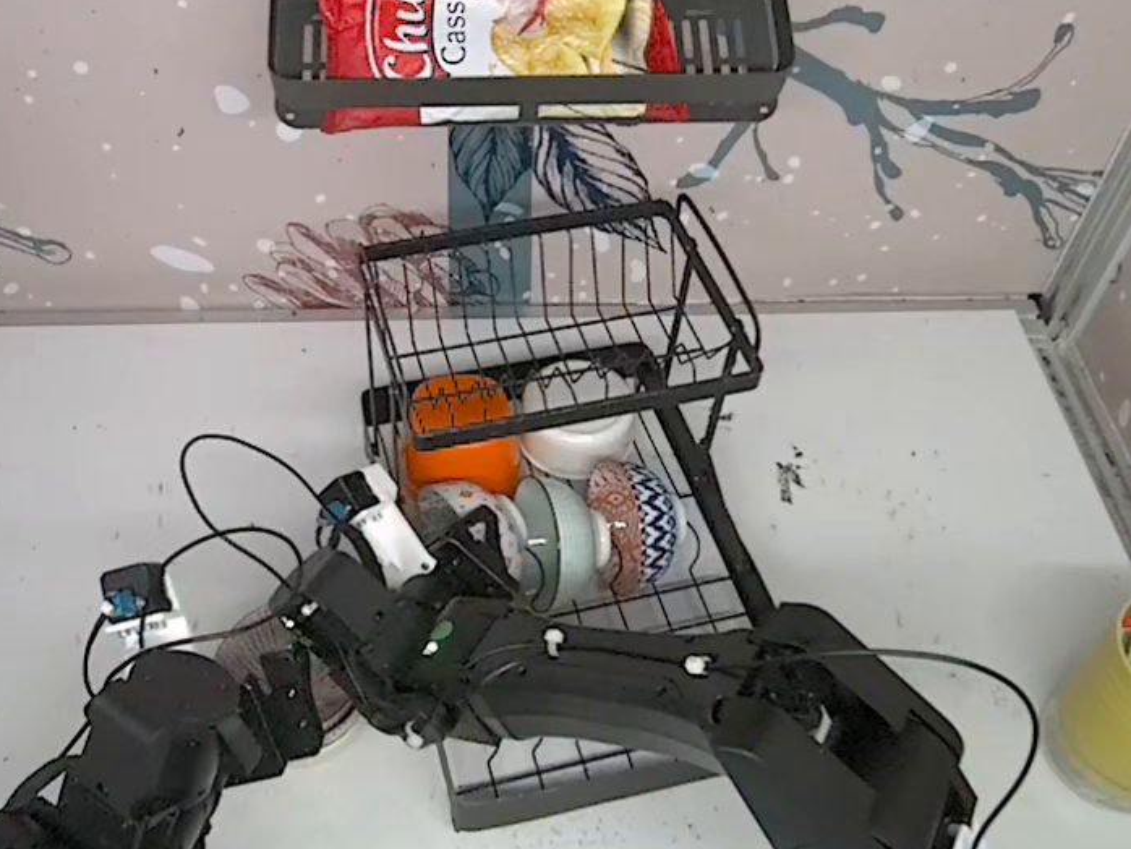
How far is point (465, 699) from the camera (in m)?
0.674
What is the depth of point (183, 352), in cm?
122.7
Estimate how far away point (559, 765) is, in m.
0.897
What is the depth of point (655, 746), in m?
0.593
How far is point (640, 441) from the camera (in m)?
1.101
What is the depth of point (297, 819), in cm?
90.1
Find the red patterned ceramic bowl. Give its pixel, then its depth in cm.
(640, 517), 93.2 cm
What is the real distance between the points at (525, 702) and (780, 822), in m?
0.156
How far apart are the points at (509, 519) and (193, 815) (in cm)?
39.2
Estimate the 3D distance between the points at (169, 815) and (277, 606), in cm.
18.9
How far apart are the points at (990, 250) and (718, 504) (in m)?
0.476
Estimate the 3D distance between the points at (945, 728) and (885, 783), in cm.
4.9
